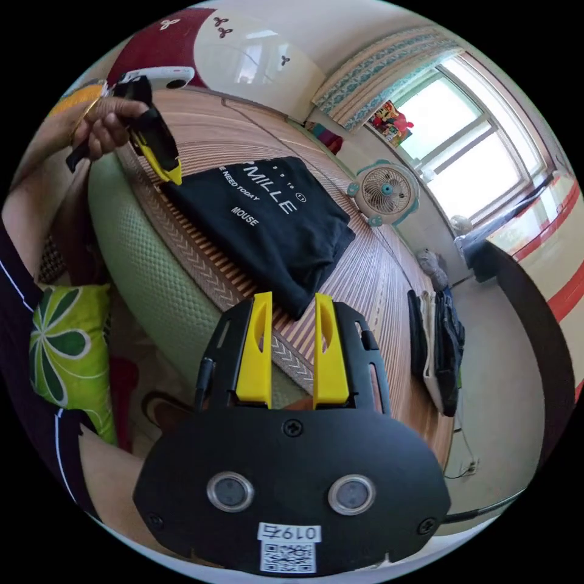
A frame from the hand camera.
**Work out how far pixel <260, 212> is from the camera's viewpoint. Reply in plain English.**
The camera's distance to pixel <260, 212> comes out to 394 mm.

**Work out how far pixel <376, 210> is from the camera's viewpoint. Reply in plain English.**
The camera's distance to pixel <376, 210> comes out to 1028 mm.

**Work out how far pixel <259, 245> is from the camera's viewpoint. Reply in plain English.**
The camera's distance to pixel <259, 245> comes out to 340 mm.

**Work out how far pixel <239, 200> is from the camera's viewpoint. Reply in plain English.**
The camera's distance to pixel <239, 200> comes out to 372 mm.

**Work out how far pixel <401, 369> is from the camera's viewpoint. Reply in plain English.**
The camera's distance to pixel <401, 369> comes out to 530 mm.

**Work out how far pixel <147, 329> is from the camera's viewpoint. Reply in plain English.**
The camera's distance to pixel <147, 329> comes out to 276 mm.

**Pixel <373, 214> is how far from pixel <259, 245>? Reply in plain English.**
Pixel <259, 245> and pixel <373, 214> are 1046 mm apart.

